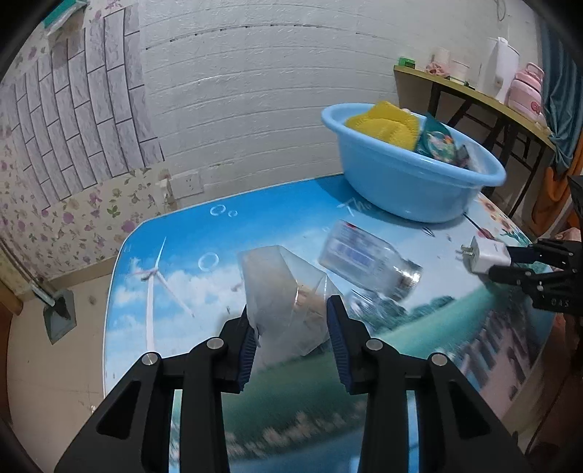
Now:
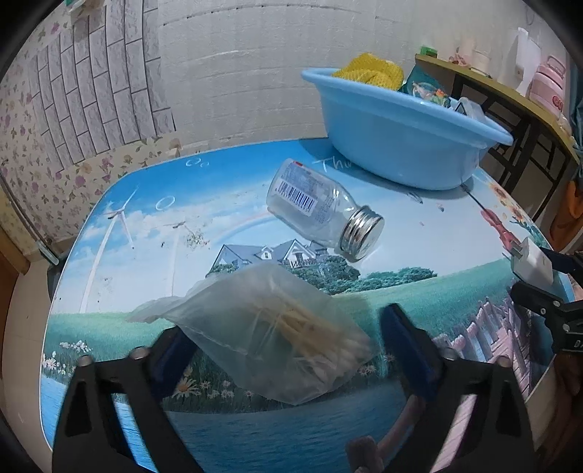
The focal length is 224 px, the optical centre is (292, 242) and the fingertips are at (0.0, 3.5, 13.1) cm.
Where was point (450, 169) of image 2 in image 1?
[456, 206]
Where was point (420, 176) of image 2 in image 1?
[432, 214]
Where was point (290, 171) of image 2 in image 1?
[345, 233]
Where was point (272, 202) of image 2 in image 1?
[325, 258]
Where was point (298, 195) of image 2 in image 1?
[357, 256]
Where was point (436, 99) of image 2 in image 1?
[446, 146]
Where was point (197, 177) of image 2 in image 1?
[229, 228]
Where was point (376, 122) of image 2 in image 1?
[402, 177]
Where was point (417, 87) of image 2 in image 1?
[431, 137]
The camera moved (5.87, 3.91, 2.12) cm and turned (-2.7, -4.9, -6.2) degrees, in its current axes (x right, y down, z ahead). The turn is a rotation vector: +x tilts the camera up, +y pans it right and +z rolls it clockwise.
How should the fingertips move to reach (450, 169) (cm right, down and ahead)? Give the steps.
In image 1: (456, 206)
Lens distortion: too large to triangulate
Depth ≈ 15.8 cm
Right of the camera ≈ 14.3 cm
Down from the camera ≈ -6.6 cm
Offset = (right, down, depth) − fingertips = (14.3, -6.6, 15.8) − (0.0, 3.5, 13.1) = (14.3, -10.1, 2.7) cm
Between the fingers? no
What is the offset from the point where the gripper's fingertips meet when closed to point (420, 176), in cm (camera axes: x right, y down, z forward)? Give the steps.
In image 1: (432, 214)
Lens distortion: too large to triangulate
Depth ≈ 17.5 cm
Right of the camera ≈ 11.8 cm
Down from the camera ≈ -6.1 cm
Offset = (right, down, depth) − fingertips = (11.8, -6.1, 17.5) − (0.0, 3.5, 13.1) = (11.8, -9.6, 4.4) cm
Between the fingers? no
